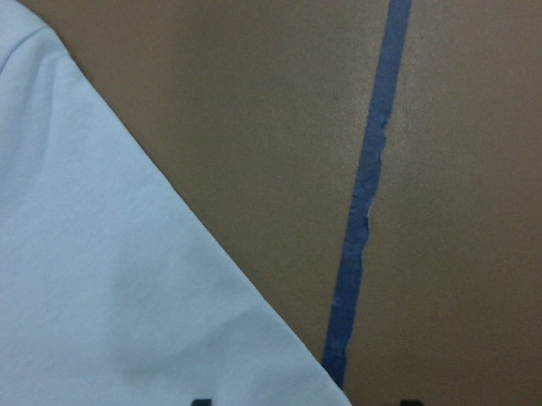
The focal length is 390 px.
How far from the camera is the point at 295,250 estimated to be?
0.17 meters

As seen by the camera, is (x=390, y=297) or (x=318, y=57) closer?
(x=390, y=297)

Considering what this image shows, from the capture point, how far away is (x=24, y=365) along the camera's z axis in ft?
0.54

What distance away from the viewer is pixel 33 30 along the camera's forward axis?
0.18 metres

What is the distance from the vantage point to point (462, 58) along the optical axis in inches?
7.18

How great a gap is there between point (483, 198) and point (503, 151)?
0.078 ft

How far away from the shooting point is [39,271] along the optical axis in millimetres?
171

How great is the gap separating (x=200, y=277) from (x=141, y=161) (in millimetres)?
59

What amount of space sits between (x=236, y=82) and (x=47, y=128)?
0.300 feet

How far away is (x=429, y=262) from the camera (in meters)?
0.17

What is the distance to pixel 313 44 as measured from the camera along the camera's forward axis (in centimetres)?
18.7

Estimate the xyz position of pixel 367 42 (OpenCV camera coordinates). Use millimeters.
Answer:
(45, -76, 186)

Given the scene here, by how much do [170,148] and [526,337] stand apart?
0.17m

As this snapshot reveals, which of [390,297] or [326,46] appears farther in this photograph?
[326,46]

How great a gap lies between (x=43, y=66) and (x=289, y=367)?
0.586ft

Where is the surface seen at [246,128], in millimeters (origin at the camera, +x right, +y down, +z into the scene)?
(-12, -34, 180)

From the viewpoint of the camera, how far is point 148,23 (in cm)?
19.3

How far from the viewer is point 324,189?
17.3 centimetres

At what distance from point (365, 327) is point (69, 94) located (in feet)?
0.56

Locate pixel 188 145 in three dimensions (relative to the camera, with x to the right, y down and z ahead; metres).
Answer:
(-0.038, -0.026, 0.180)
